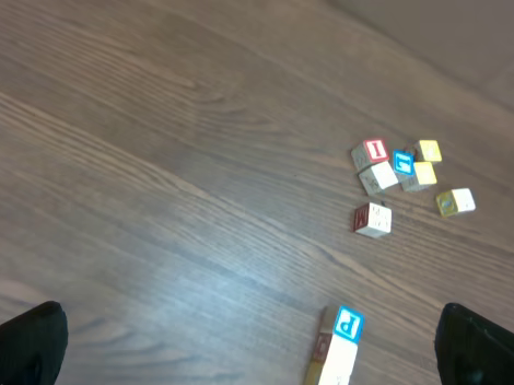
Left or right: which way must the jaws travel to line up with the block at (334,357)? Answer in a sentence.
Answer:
Pretty sure it's right.
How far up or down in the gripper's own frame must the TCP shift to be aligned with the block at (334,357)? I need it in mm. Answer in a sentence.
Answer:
It's 224 mm down.
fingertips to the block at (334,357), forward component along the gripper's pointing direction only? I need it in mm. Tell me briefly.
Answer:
Around 175 mm to go.
